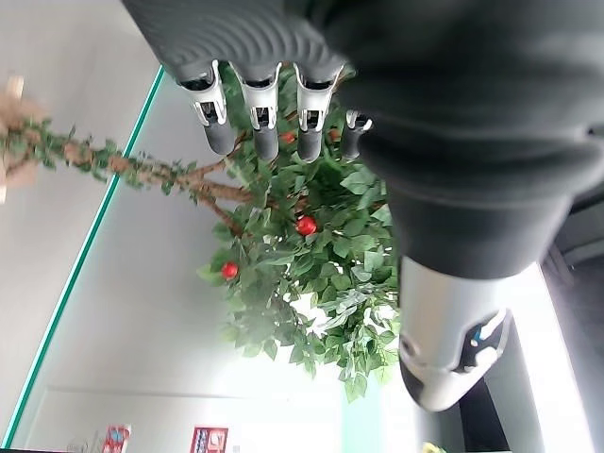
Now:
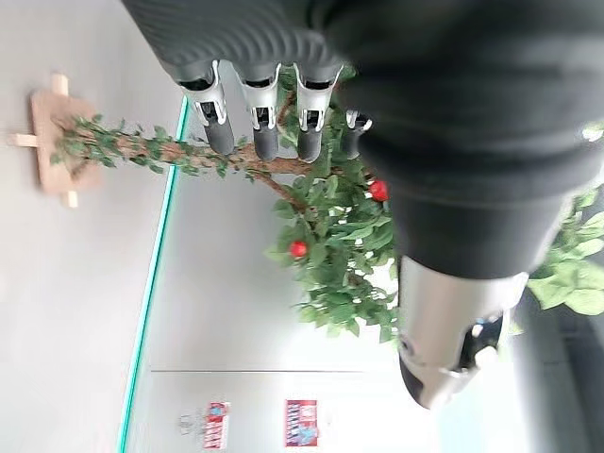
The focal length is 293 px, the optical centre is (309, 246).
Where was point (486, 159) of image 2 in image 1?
on the gripper
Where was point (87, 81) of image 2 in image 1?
[42, 84]
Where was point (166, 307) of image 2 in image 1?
[78, 319]
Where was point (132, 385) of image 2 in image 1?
[23, 402]
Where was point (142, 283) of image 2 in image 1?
[54, 291]
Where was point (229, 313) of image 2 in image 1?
[149, 332]
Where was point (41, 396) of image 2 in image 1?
out of view
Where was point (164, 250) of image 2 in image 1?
[87, 259]
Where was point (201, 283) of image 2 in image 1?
[123, 298]
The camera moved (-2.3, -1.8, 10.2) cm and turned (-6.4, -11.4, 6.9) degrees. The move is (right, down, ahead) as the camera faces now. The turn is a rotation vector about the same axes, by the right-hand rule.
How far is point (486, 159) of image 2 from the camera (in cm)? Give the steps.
Match in image 1: it moves with the camera, so can't triangulate
Estimated depth: about 8.5 cm
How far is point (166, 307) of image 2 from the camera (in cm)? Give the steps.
Match in image 1: (78, 319)
Lens distortion: small
Without the rotation = (78, 319) rotated by (6.4, 11.4, -6.9) degrees = (171, 299)
Parallax in y = 299 - 307 = -8 px, too small to triangulate
Estimated depth: about 123.3 cm
